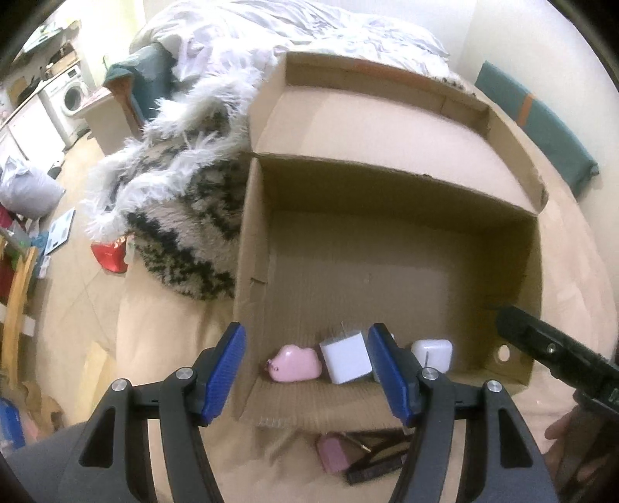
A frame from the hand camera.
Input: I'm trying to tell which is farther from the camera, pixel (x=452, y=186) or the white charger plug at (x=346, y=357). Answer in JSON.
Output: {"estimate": "white charger plug at (x=346, y=357)"}
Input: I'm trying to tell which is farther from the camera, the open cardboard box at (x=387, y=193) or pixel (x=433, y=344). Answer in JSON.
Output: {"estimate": "pixel (x=433, y=344)"}
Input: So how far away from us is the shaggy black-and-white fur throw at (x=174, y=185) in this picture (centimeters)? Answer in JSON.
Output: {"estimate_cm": 20.6}
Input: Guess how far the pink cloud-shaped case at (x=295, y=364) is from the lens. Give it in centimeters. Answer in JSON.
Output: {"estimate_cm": 21.0}
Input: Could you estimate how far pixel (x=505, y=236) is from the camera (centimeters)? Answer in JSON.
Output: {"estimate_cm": 21.1}
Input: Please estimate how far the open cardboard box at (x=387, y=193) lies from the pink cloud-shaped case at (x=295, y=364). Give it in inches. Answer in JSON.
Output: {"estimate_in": 6.8}
